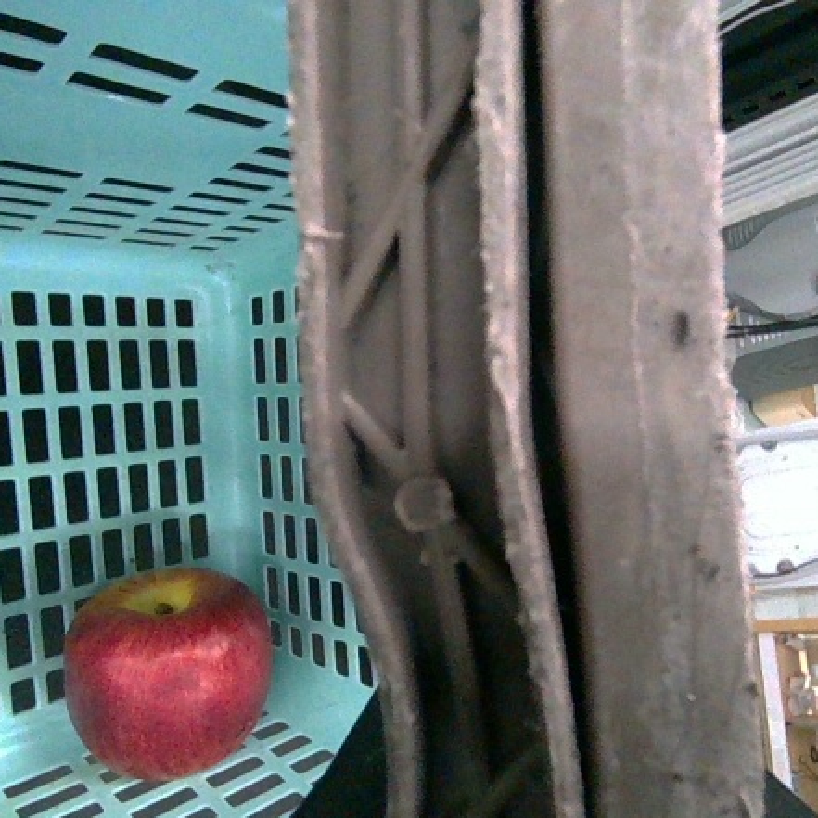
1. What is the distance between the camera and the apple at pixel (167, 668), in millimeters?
about 263 mm
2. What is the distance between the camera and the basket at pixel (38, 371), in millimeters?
about 294 mm
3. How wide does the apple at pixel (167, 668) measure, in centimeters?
about 7.3 cm
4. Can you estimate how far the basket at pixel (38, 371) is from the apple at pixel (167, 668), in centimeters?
about 13.0 cm
